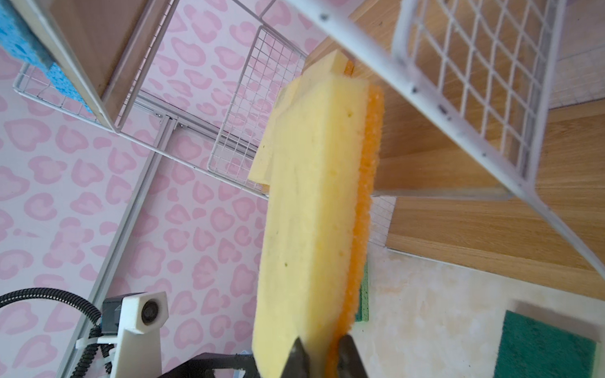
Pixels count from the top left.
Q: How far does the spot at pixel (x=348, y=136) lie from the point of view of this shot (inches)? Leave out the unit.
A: 3.2
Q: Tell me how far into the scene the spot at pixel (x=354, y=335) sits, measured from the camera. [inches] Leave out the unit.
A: 18.3
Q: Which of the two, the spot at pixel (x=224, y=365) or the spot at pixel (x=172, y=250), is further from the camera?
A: spot at pixel (x=172, y=250)
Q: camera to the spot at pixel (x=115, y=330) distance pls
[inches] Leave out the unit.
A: 10.0
